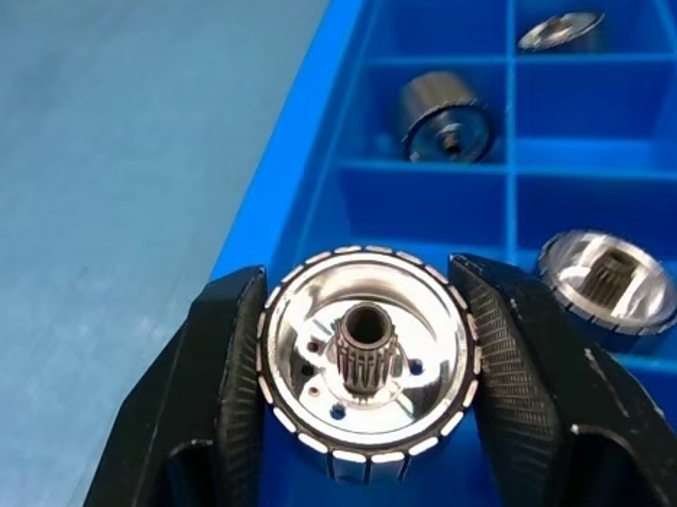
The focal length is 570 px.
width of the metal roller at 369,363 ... 3.5 centimeters.
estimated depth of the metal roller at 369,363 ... 8.3 centimeters.
